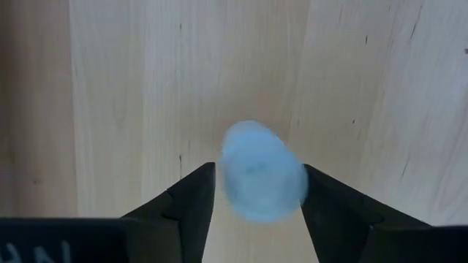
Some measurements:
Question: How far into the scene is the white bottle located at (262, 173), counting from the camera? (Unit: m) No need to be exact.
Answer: Roughly 0.10 meters from the viewpoint.

